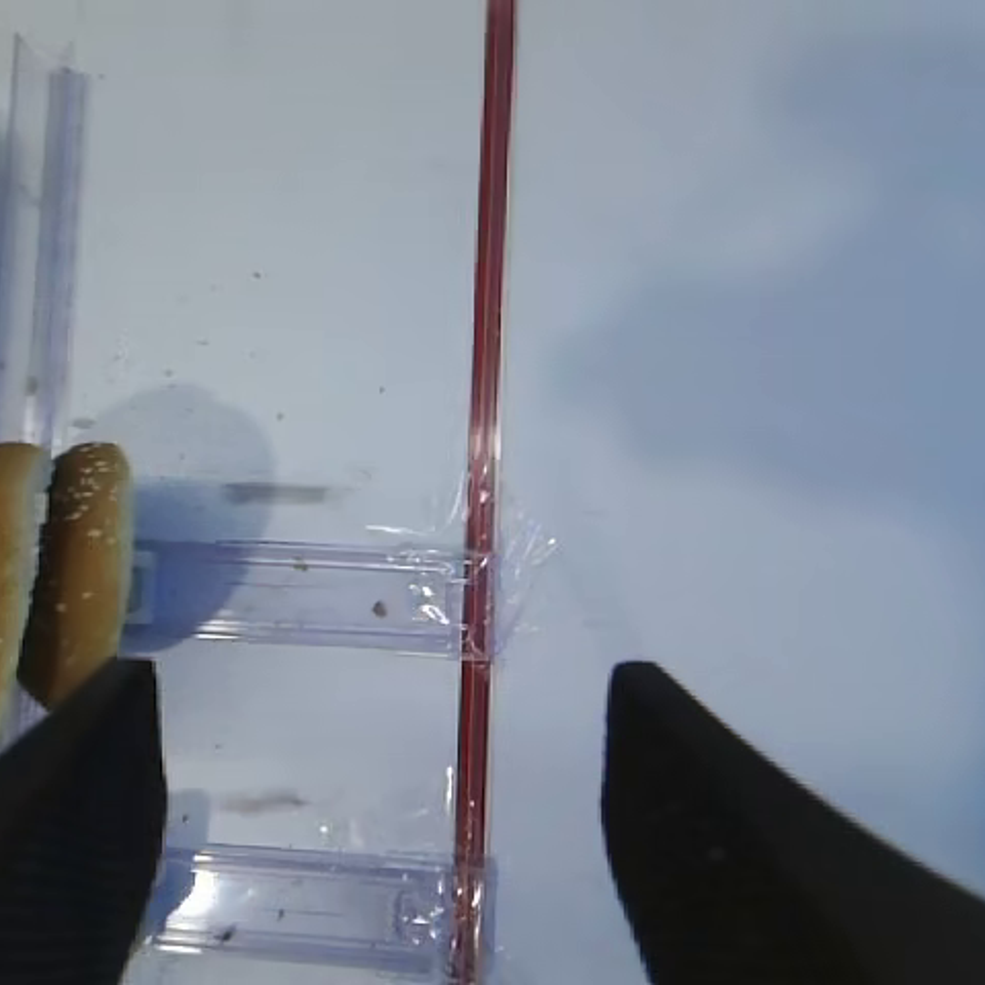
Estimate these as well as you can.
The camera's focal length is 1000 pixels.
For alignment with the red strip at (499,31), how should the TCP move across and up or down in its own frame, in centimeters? It's 4.5 centimeters right and 8.5 centimeters up in the gripper's frame.
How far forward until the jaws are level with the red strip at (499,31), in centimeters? Looks like 31.5 centimeters.
